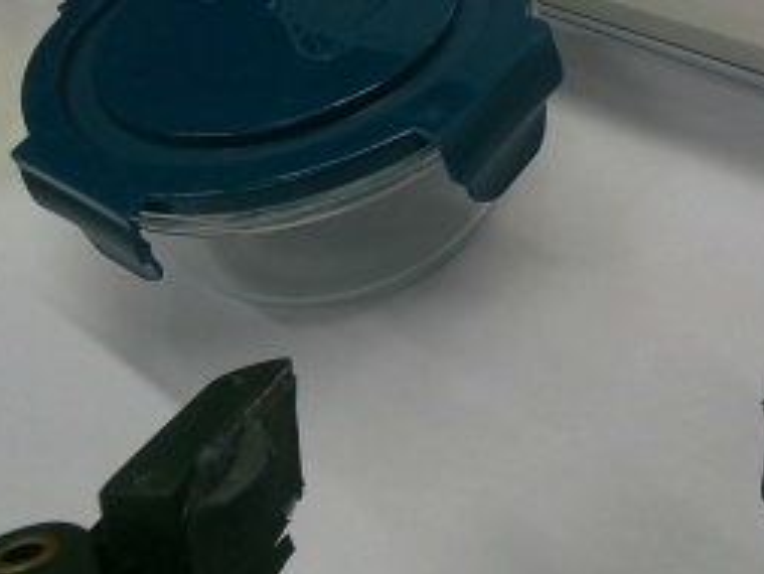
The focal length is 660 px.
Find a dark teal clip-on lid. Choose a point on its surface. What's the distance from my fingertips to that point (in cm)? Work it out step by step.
Where the fingertips would meet: pixel (527, 400), depth ≈ 11.2 cm
Dark teal clip-on lid: pixel (212, 107), depth ≈ 16.4 cm
Ahead = object depth - fingertip depth = 16.4 - 11.2 = 5.2 cm
Right of the fingertips ≈ -7.5 cm
Down from the fingertips ≈ -7.1 cm
Distance = √(ahead² + right² + down²) = √(5.2² + (-7.5)² + (-7.1)²) = 11.6 cm
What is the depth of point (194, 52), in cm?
17.9
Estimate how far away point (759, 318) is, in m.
0.193
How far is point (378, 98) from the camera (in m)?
0.160
